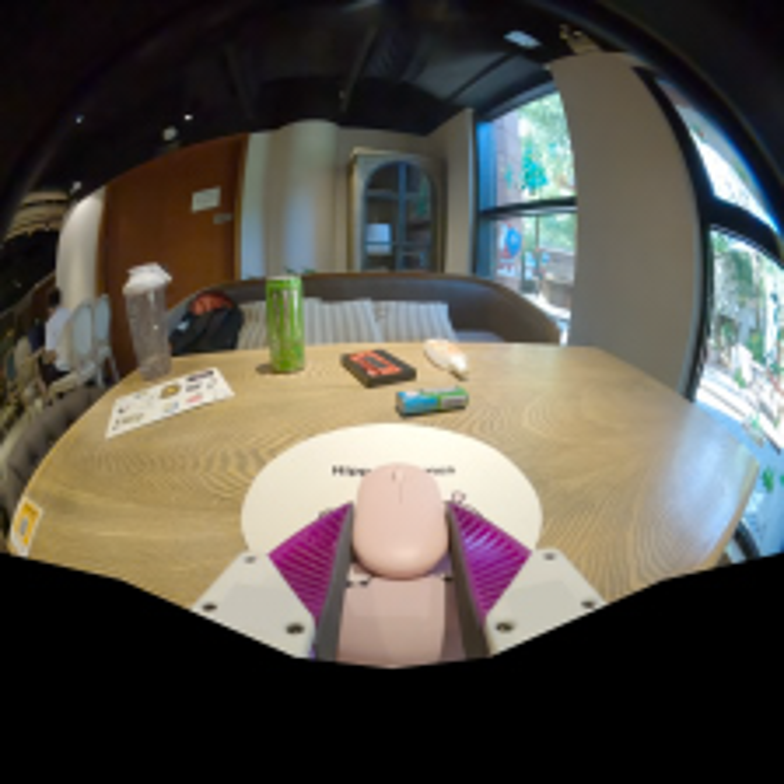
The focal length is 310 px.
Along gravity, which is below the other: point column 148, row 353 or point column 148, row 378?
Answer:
point column 148, row 378
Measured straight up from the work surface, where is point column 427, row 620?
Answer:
20 mm
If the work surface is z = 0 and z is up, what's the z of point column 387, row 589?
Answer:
19 mm
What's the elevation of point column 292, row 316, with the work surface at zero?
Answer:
86 mm
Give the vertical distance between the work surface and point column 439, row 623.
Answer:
20 mm
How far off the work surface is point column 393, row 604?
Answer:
19 mm
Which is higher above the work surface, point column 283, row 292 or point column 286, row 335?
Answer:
point column 283, row 292
